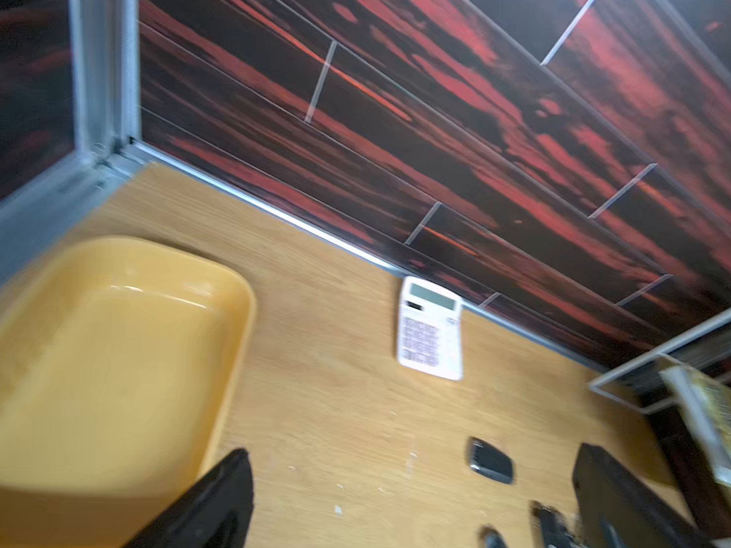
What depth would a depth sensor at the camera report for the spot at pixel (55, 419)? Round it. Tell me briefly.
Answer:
Approximately 0.32 metres.
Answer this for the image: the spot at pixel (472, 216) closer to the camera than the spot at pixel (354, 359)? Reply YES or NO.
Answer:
NO.
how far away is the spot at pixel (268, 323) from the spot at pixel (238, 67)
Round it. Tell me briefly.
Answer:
The distance is about 0.30 metres.
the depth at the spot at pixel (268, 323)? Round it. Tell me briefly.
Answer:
Around 0.46 metres.
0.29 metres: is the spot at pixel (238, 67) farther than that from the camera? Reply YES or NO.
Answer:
YES.
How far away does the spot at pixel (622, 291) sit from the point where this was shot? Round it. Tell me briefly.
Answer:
It's 0.62 metres away.
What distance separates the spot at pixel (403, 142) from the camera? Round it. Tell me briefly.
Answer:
Roughly 0.48 metres.
